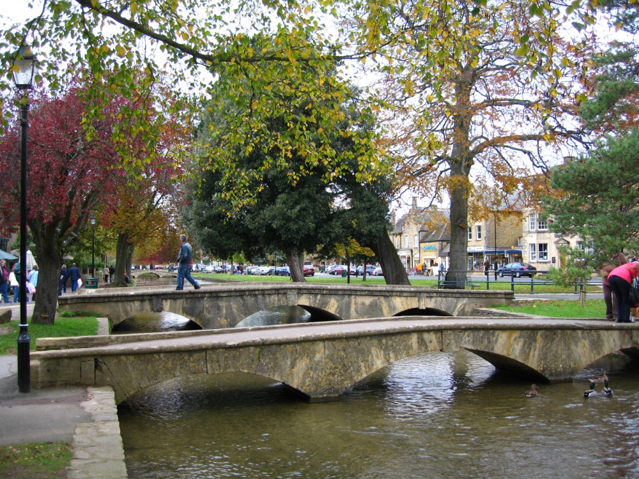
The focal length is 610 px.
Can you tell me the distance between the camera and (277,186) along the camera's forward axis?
85.3ft

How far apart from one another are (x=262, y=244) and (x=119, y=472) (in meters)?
22.4

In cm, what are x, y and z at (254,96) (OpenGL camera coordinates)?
(-112, 245, -1037)

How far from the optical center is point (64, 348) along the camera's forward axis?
9.63 meters

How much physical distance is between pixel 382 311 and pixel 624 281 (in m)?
10.0

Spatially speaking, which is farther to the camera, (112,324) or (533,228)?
(533,228)

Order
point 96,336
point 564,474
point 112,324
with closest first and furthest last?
point 564,474 < point 96,336 < point 112,324

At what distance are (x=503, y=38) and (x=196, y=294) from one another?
1364cm

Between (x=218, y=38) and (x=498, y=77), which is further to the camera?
(x=498, y=77)

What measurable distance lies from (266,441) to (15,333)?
7772mm

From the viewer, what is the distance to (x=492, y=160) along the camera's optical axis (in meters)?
23.9

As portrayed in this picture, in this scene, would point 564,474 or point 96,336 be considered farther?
point 96,336

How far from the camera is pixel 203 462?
7973 mm

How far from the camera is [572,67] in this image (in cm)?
908

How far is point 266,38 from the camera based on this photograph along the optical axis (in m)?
11.4

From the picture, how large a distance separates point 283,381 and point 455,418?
2.98 meters

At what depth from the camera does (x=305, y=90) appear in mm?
10688

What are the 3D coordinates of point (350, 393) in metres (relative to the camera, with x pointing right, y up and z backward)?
(0.61, -3.04, -12.02)

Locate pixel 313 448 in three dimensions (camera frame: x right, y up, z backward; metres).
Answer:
(-0.09, -2.95, -8.59)

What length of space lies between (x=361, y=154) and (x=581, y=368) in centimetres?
649

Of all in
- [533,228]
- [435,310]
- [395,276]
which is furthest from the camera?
[533,228]

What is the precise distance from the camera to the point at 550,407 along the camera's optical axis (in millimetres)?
10781

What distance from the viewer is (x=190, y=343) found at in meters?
9.89
